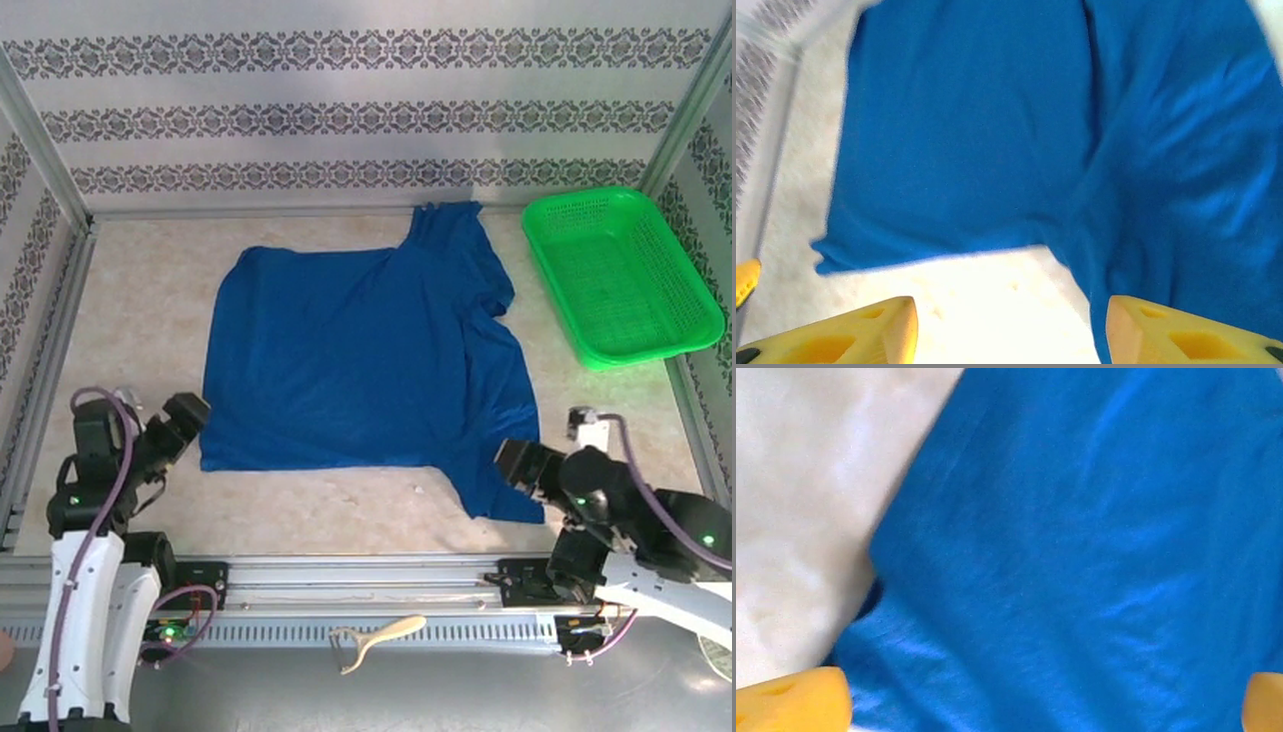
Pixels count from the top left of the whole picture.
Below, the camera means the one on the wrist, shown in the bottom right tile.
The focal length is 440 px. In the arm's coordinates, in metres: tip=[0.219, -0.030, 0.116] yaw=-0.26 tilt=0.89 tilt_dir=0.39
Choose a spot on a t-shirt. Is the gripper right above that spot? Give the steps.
T-shirt: pixel (1117, 541)
Going straight down, the gripper lands at: (852, 626)
Gap right in the image ≈ 0.169 m
Gap up in the image ≈ 0.037 m
Image right, in the arm's axes = (cos(yaw), sin(yaw)) = (cos(-0.26), sin(-0.26)) = (0.966, -0.257)
Image up, in the arm's axes = (-sin(yaw), cos(yaw)) = (0.257, 0.966)
Move = gap right · image right + gap up · image up = 0.169 · (0.966, -0.257) + 0.037 · (0.257, 0.966) = (0.173, -0.008) m
Goal = tip + move = (0.219, -0.030) + (0.173, -0.008) = (0.392, -0.038) m
Distance to move = √(0.173² + (-0.008)²) = 0.173 m
Lined up (within 0.02 m)? 0.173 ≥ 0.02, so no
